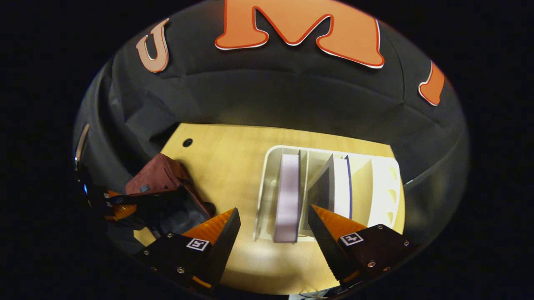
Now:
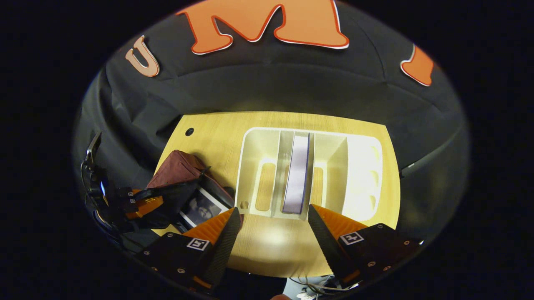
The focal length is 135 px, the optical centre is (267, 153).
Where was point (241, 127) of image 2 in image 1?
[248, 143]
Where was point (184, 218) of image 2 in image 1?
hidden
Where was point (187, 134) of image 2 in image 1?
[184, 145]
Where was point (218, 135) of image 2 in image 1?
[221, 149]
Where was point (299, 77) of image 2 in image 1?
[325, 93]
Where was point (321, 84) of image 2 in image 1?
[343, 102]
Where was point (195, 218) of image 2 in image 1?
hidden
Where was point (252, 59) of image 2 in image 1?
[282, 66]
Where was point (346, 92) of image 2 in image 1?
[364, 112]
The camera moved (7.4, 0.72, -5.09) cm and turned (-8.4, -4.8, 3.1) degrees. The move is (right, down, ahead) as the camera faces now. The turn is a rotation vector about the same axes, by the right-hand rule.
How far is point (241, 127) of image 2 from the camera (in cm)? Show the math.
Match in image 1: (248, 143)
Lens distortion: small
Without the rotation = (248, 143) rotated by (8.4, 4.8, -3.1) degrees = (258, 124)
Shift in x = 258 − 241 = 17 px
Pixels from centre = 258 − 267 = -9 px
Depth = (focal length × move right − pixels from centre × move ahead) ÷ shift = (135 × 7.4 − (-9) × (-5.09)) ÷ 17 = (999 − 45.81) ÷ 17 = 953.19 ÷ 17 = 56.1 cm
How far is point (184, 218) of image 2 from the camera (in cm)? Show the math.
Match in image 1: hidden, so can't triangulate
Depth ≈ 36.6 cm
